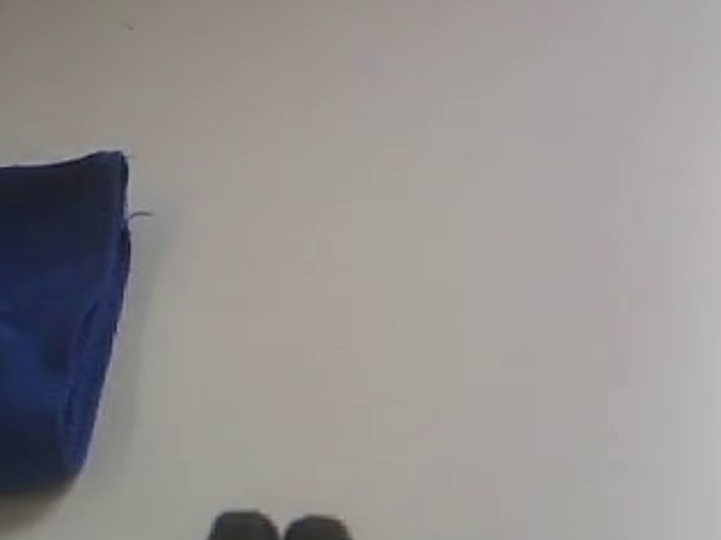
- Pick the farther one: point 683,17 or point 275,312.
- Point 683,17.
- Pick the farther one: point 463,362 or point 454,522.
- Point 463,362.
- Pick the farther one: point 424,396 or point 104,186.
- Point 104,186.
